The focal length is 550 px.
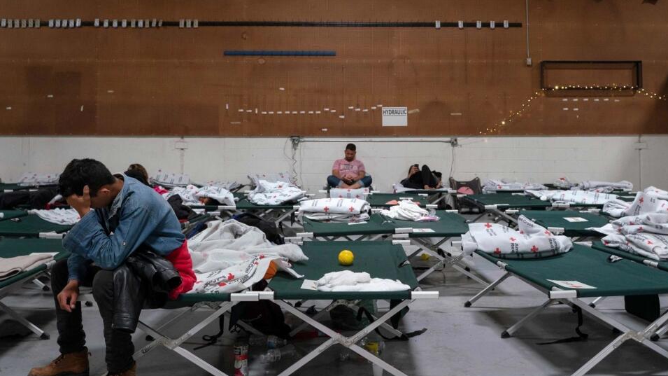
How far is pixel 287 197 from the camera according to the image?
5457mm

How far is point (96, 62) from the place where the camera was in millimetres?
8240

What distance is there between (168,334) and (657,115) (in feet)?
27.5

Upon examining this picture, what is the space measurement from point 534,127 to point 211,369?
7442 millimetres

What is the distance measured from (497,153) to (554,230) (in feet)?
16.1

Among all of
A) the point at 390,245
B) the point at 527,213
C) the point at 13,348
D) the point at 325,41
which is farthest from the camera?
the point at 325,41

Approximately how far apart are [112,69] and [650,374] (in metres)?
7.91

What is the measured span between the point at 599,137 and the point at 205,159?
6.06 metres

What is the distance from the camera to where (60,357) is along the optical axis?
7.98 ft

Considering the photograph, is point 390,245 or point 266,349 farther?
point 390,245

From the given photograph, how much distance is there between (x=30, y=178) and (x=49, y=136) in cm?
75

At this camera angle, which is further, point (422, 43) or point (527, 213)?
point (422, 43)

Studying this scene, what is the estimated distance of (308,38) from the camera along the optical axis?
8447 millimetres

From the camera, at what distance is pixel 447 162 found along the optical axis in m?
8.58

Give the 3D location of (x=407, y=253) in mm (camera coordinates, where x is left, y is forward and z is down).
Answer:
(-714, 5468, 636)

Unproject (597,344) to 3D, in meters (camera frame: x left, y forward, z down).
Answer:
(-1.38, 2.99, 0.82)

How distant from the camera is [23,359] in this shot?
2645 mm

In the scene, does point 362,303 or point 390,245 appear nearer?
point 362,303

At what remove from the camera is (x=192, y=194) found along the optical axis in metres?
5.56

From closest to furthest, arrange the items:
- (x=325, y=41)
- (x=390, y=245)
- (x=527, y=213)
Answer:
(x=390, y=245) < (x=527, y=213) < (x=325, y=41)

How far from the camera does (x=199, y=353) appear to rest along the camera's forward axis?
2774 mm

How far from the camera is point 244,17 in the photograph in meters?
8.39

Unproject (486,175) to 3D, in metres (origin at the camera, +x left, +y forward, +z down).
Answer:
(-2.33, 8.63, -0.20)
